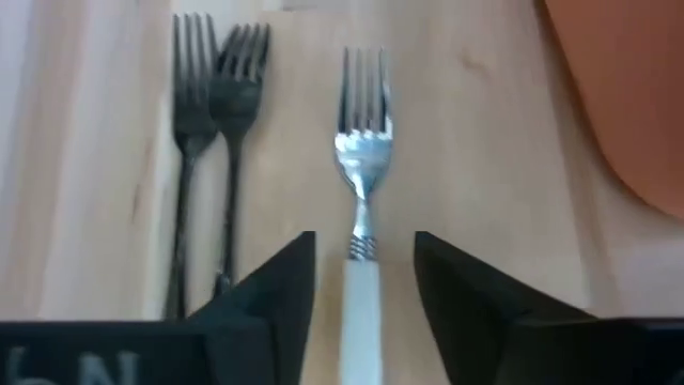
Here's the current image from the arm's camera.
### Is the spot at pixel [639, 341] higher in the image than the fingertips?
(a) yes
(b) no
b

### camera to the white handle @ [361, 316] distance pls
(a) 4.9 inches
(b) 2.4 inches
a

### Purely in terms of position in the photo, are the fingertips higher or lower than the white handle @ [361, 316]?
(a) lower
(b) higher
b

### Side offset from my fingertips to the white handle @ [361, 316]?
Left 0.1 inches

